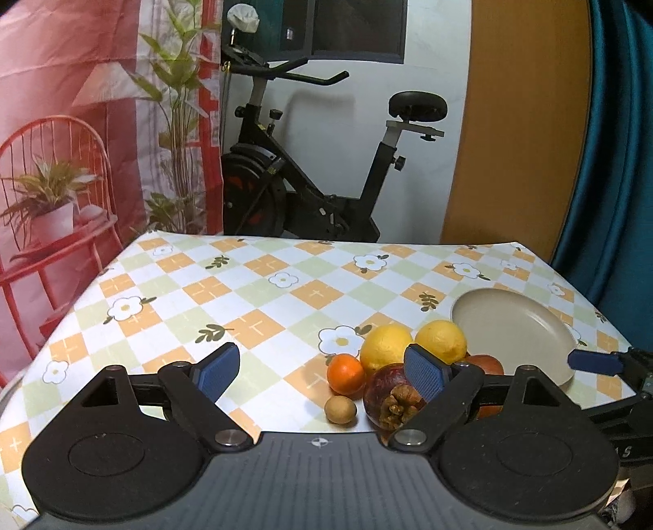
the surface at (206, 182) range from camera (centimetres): 110.0
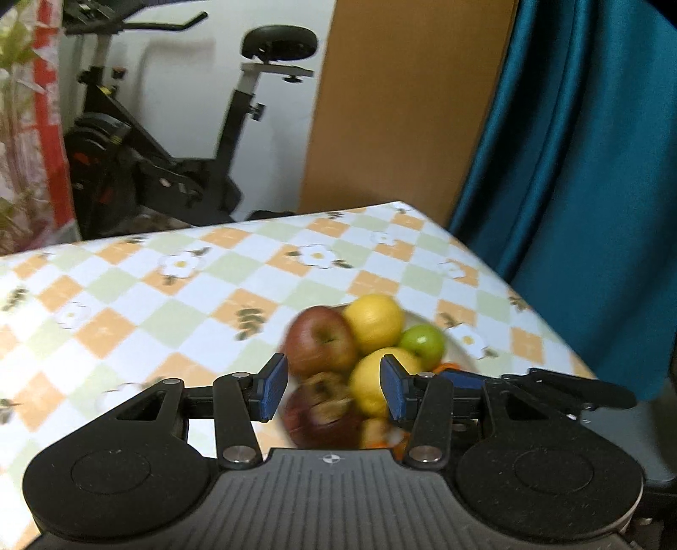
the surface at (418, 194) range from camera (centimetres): 61.1
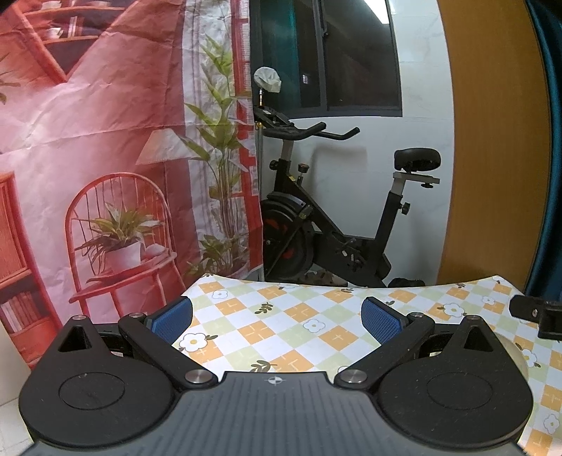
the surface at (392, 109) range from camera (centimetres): 118.7
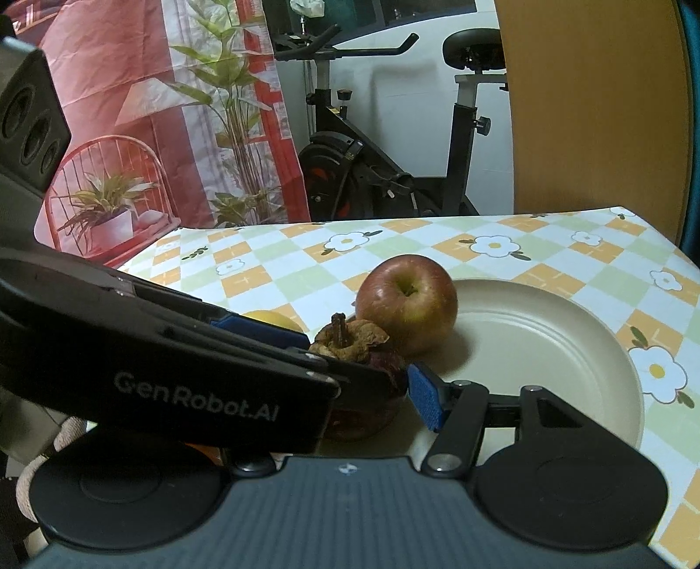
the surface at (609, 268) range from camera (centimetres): 25.3
